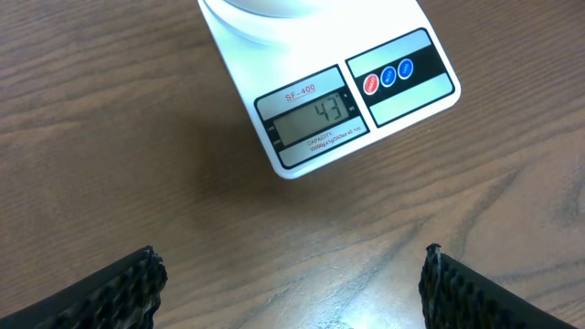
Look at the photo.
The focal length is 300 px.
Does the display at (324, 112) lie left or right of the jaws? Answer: Confirmed: right.
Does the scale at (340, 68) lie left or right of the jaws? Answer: Confirmed: right.
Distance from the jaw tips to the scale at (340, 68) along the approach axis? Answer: The scale at (340, 68): 15.4 cm.
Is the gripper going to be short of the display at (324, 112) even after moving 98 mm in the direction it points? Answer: Yes
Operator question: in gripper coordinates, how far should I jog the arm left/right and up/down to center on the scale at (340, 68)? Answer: Go 3.3 cm right and 4.0 cm up.
